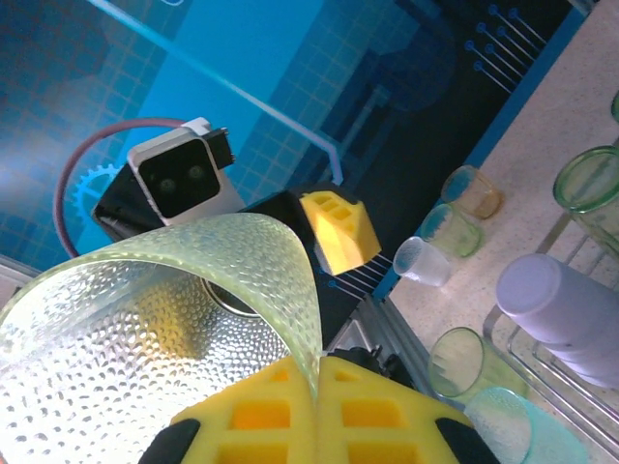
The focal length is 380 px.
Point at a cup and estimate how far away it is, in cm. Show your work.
Position in the image: (467, 188)
Edges: (448, 179), (501, 205)
Apparent size = √((501 - 448)² + (205 - 179)²) = 59 px
True size ≈ 9.6 cm
Depth = focal length × true size / apparent size = 380 × 9.6 / 59 = 61.8 cm
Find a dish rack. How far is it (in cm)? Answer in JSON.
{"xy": [590, 406], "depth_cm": 37.4}
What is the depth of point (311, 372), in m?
0.077
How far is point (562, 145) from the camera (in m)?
0.571
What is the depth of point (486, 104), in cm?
77.2
